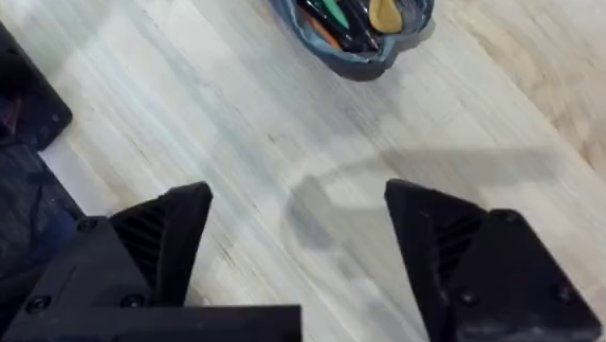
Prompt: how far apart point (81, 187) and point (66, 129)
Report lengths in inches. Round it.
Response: Roughly 3 inches.

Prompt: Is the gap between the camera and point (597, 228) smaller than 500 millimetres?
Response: Yes.

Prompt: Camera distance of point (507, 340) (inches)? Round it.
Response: Roughly 4 inches.

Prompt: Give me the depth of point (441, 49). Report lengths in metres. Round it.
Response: Roughly 0.37 metres.

